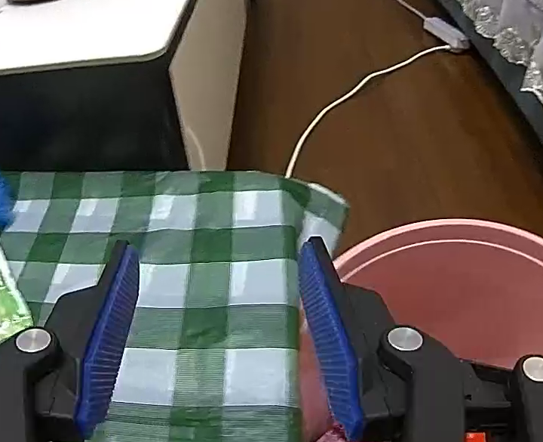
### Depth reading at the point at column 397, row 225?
70.3 cm.

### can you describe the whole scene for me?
a black gripper with blue pads is open above a table covered in a green and white checked cloth, with a round pink container on the right. behind it there's a dark brown floor with a white cable running across it, and a black and white piece of furniture at the top left. some lacy white fabric shows in the top right corner.

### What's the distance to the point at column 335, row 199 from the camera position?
Approximately 35.2 cm.

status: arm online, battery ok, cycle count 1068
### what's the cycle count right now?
1068 cycles

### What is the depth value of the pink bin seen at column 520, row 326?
Around 34.4 cm.

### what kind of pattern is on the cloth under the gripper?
green and white checks

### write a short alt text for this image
A gripper with blue finger pads hovers over a checked tablecloth beside a round pink container.

